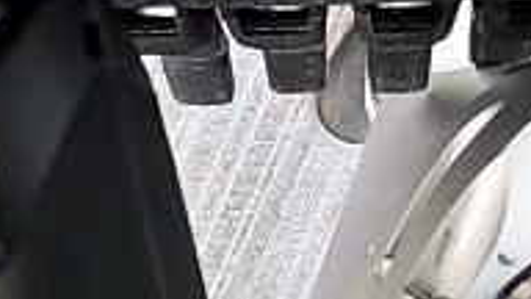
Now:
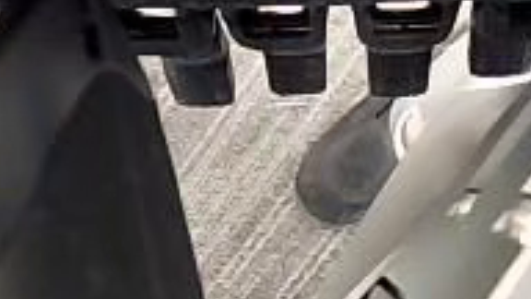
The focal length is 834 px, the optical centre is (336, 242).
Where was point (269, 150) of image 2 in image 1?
out of view
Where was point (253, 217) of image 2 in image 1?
out of view
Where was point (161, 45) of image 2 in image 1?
on the gripper
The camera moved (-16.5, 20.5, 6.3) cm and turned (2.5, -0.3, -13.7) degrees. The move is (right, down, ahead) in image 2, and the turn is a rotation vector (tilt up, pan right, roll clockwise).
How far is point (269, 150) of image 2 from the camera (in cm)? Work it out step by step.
In image 1: out of view, so can't triangulate
Depth by eye ≈ 62.1 cm
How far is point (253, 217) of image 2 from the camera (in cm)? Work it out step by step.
In image 1: out of view, so can't triangulate
Depth by eye ≈ 63.1 cm
